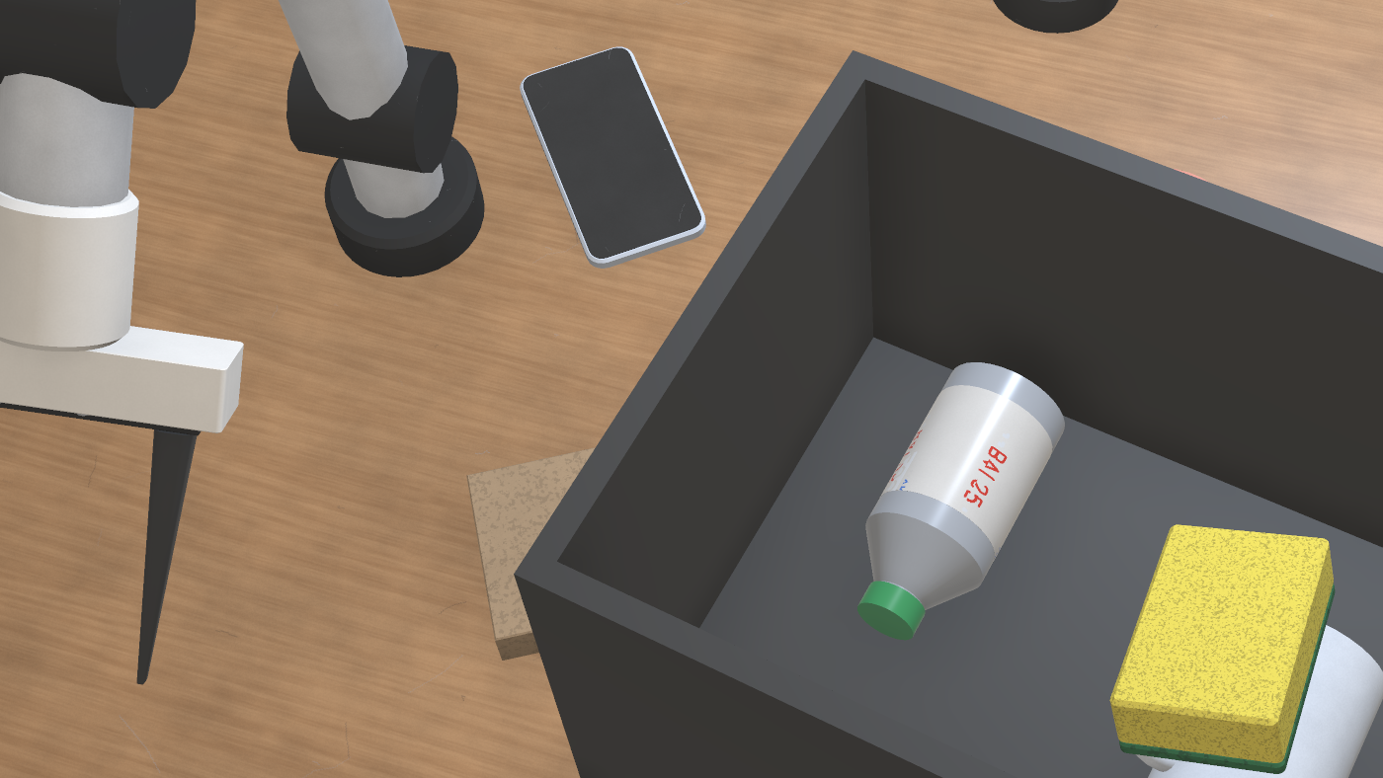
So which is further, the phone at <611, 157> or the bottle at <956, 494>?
the phone
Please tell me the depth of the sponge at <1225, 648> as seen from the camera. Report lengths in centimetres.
99.3 cm
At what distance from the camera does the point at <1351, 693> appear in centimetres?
104.6 cm
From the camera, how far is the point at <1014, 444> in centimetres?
114.0 cm
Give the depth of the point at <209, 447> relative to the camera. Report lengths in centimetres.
124.9 cm
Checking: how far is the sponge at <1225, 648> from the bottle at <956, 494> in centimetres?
17.3 cm
